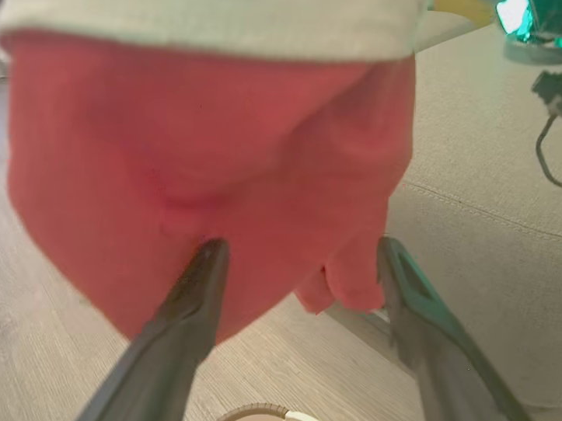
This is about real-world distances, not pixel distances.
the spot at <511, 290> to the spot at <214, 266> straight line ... 36.3cm.
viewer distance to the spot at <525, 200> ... 35.4cm.
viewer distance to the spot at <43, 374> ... 70.9cm.
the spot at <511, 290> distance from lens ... 35.9cm.
